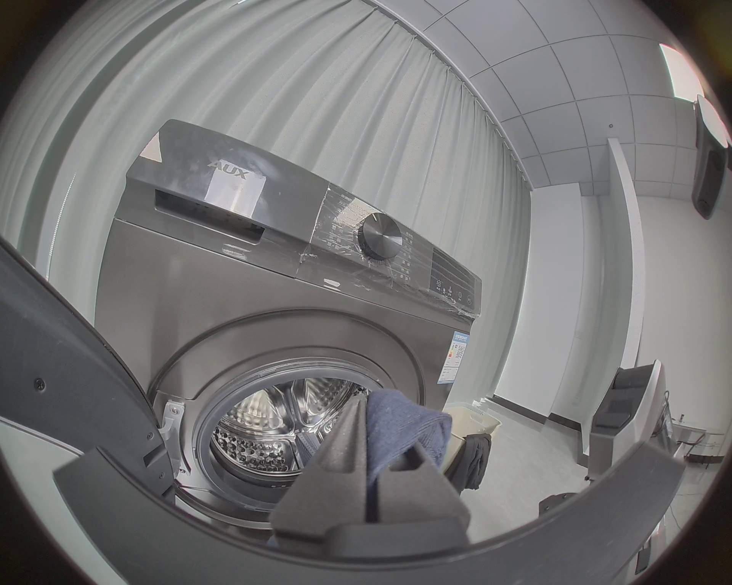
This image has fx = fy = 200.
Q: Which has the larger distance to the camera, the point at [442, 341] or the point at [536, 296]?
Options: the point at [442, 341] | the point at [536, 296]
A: the point at [536, 296]
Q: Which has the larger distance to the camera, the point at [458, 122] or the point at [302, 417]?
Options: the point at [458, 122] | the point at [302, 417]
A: the point at [458, 122]
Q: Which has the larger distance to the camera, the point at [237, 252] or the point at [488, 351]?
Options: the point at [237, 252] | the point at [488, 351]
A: the point at [488, 351]
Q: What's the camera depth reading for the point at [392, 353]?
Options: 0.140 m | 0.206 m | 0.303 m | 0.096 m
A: 0.303 m
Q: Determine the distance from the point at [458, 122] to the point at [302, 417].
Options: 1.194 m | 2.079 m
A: 2.079 m
